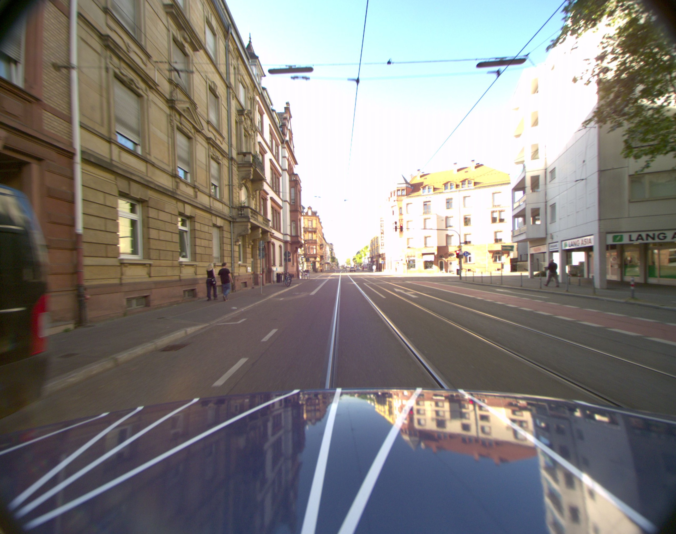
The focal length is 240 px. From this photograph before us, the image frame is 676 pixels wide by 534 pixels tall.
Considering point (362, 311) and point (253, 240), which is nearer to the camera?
point (362, 311)

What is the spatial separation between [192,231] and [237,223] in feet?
13.1

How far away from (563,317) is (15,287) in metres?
11.3

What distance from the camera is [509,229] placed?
4100 cm

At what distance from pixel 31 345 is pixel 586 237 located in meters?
22.2

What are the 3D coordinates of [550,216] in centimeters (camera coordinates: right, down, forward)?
(1739, -439, 1950)

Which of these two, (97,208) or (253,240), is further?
(253,240)

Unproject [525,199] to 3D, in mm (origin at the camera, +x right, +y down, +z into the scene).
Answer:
(16779, -6328, 21427)

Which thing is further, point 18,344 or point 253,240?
point 253,240

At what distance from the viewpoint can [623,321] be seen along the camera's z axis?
6909 mm

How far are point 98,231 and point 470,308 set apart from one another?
12.2 m

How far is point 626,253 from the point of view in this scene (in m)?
18.0

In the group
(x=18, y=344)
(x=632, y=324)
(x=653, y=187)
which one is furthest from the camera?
(x=653, y=187)

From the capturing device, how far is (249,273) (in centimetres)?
1740

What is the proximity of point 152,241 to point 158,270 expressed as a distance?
1116 mm

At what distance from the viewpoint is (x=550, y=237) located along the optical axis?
1944 cm

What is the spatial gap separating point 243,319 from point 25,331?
6321 millimetres

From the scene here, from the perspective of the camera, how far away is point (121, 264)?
736 centimetres

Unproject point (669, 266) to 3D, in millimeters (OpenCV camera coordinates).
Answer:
(23699, -252, 17015)

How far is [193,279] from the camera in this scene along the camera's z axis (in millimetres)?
10990

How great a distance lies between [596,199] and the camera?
537 inches

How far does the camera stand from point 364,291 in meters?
15.2

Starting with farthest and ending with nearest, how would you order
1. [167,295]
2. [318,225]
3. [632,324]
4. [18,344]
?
[318,225]
[167,295]
[632,324]
[18,344]
